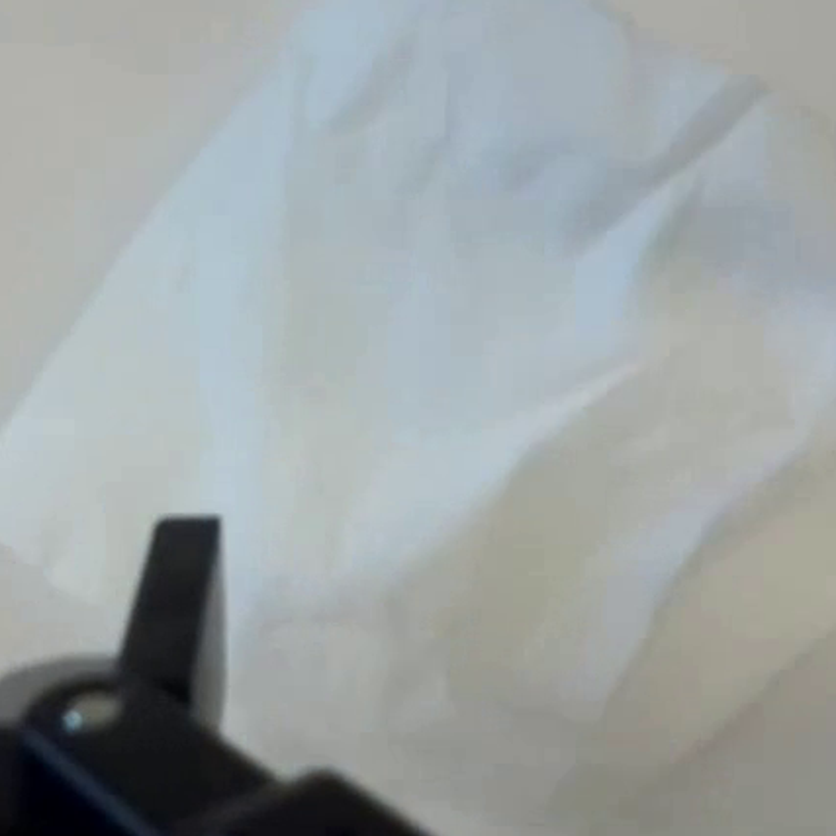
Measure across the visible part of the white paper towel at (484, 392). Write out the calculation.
True size: about 11.0 cm
Endpoints: (184, 174), (822, 638)
Size in the image = sqrt((822 - 184)^2 + (638 - 174)^2) = 789 px
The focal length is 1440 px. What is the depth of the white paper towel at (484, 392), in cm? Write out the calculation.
Depth = focal length * true size / size in the image = 1440 * 11.0 / 789 = 20.1 cm
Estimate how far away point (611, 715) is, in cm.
20.2
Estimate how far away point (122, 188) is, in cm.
21.0
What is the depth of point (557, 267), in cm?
19.6
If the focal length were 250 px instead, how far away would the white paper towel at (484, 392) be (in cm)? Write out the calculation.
Depth = focal length * true size / size in the image = 250 * 11.0 / 789 = 3.5 cm
